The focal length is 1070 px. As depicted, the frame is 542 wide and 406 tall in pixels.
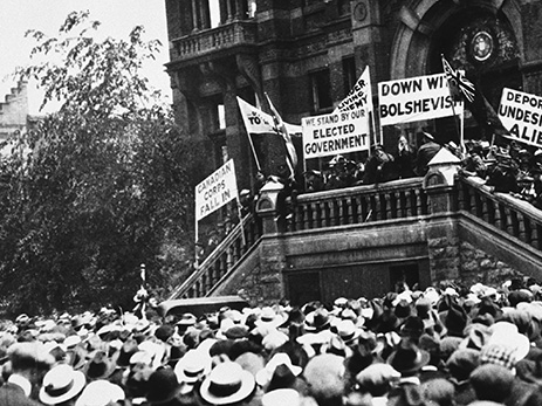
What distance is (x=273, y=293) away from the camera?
803 inches

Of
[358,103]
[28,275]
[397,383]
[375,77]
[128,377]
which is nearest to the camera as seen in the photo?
[397,383]

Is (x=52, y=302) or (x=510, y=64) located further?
(x=52, y=302)

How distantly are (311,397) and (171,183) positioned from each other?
842 inches

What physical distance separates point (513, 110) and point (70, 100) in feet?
42.0

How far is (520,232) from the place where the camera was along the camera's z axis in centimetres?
1650

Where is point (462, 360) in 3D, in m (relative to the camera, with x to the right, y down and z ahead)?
(0.99, 0.82, 5.47)

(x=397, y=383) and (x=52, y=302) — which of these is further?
(x=52, y=302)

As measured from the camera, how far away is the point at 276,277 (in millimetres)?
20288

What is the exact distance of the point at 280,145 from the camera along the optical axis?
2701 cm

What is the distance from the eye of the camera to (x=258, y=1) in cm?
2700

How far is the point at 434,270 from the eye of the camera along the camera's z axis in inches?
697

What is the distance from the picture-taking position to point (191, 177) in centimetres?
2692

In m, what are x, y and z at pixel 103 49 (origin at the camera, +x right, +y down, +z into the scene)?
(-4.03, -3.69, 26.19)

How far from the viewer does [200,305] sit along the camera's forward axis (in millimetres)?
17875

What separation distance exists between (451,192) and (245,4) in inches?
494

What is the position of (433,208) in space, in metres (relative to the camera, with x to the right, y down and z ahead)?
(2.71, 0.10, 17.71)

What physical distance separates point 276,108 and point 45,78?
568 cm

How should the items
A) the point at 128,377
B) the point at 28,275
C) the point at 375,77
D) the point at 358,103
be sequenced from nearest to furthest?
1. the point at 128,377
2. the point at 358,103
3. the point at 375,77
4. the point at 28,275

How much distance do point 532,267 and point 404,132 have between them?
7.74 m

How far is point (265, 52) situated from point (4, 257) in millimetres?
8556

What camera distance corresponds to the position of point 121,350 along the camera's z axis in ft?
26.1

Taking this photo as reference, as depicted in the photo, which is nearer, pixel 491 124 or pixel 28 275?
pixel 491 124
